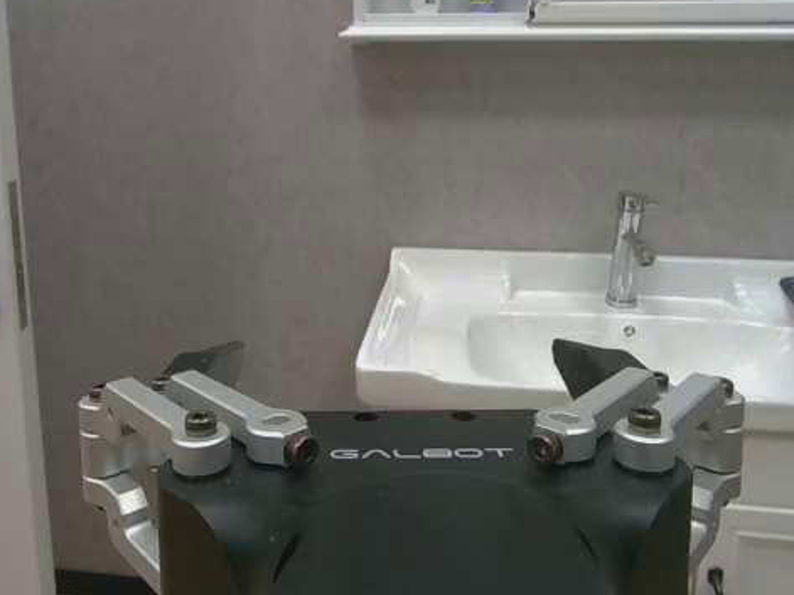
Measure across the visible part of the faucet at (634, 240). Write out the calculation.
Real size ≈ 19.2 cm
Endpoints: (626, 307), (640, 195)
Size in the image = √((640 − 626)² + (307 − 195)²) = 113 px
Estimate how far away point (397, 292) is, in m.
1.09
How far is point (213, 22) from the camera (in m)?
1.20
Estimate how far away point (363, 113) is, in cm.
118.4
